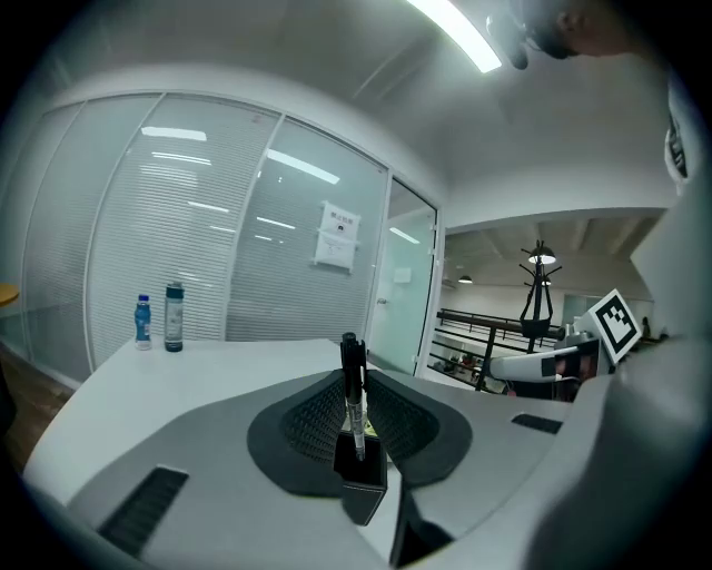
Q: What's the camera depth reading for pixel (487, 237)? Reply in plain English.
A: The distance between the lens and pixel (487, 237) is 10.9 feet.
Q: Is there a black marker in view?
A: Yes
